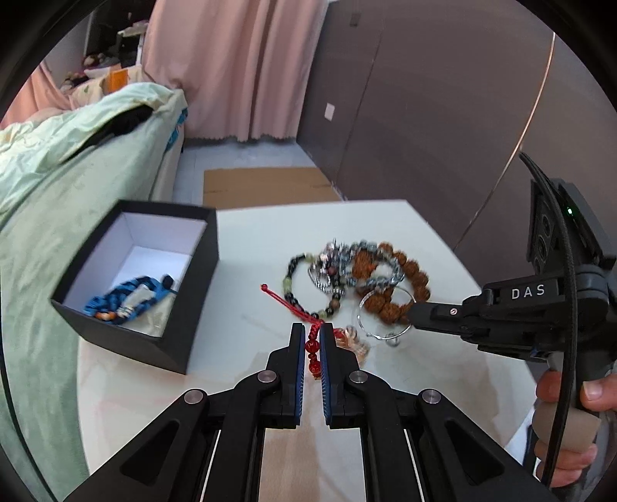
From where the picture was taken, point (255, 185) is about 109.1 cm away.
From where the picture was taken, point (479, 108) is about 41.2 cm away.
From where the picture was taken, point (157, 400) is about 11.7 cm away.
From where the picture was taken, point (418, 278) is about 22.4 cm away.
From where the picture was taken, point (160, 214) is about 16.8 cm away.
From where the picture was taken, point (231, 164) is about 120.3 cm away.
